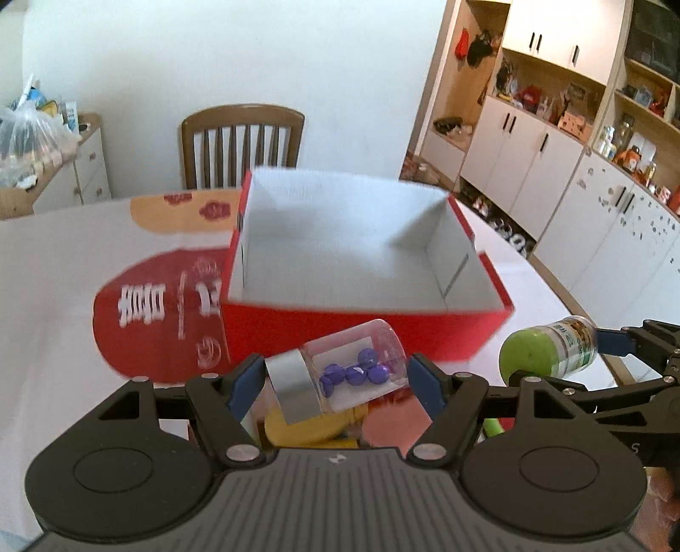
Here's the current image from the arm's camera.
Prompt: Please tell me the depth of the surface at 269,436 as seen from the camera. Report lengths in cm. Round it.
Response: Depth: 24 cm.

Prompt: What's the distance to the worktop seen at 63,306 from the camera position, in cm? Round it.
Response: That's 29 cm.

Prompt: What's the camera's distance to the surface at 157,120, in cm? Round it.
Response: Maybe 90 cm.

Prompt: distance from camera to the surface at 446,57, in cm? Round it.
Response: It's about 231 cm away.

